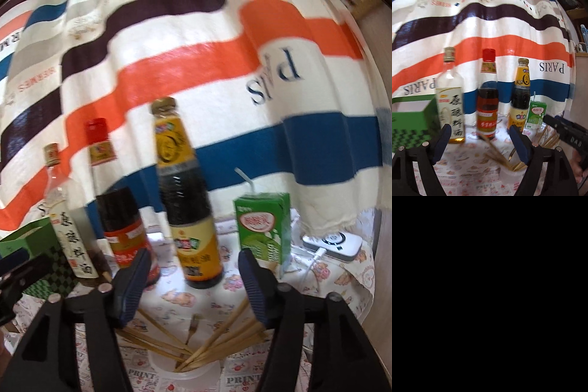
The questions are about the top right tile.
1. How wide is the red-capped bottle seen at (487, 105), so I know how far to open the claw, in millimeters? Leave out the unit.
56
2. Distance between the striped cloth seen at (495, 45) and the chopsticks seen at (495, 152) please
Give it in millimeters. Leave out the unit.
316
